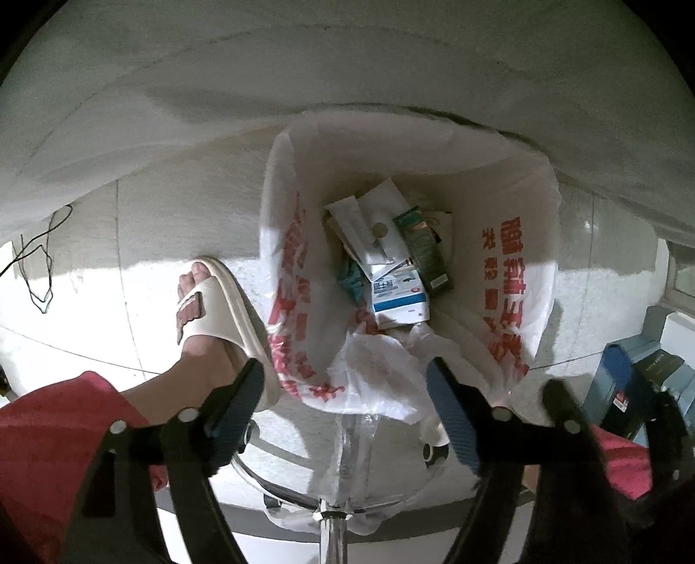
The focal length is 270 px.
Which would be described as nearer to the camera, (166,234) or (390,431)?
(166,234)

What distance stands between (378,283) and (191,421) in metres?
0.287

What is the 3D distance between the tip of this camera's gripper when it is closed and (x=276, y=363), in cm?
7.2

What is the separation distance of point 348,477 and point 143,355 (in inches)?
18.08

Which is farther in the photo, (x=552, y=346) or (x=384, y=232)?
(x=552, y=346)

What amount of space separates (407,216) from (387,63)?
241 mm

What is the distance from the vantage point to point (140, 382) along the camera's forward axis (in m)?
0.441

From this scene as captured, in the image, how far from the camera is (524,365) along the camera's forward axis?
0.194 meters

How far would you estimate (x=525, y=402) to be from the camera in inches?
19.01

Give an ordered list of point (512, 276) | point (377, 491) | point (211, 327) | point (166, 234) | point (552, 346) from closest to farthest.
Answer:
point (512, 276) < point (211, 327) < point (166, 234) < point (552, 346) < point (377, 491)

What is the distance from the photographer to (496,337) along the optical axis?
23.2cm

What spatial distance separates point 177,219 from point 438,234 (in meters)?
0.404

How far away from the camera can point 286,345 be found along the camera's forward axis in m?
0.187

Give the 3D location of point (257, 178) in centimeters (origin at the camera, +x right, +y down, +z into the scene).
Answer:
(-12.8, -16.5, 34.8)

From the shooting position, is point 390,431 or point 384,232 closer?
point 384,232

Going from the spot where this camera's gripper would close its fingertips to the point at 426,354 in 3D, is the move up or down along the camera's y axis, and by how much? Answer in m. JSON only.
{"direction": "down", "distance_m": 0.024}

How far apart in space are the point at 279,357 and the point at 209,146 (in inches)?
13.74

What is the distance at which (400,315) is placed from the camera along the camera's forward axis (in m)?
0.301

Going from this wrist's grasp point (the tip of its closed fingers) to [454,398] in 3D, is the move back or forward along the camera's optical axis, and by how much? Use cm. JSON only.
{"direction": "back", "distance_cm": 4.7}

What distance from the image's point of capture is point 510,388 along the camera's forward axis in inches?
7.70

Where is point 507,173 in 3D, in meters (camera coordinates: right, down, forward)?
(0.138, -0.101, 0.180)

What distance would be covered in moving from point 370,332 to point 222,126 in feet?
0.829

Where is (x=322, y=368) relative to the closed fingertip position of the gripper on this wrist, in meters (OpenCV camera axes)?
(-0.019, 0.033, 0.097)

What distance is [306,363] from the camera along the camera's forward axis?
21.4 cm

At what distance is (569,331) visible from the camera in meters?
0.438

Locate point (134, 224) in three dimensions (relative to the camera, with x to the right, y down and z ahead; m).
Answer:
(-0.376, -0.120, 0.356)

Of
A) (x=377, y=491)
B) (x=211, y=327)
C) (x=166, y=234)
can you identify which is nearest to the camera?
(x=211, y=327)
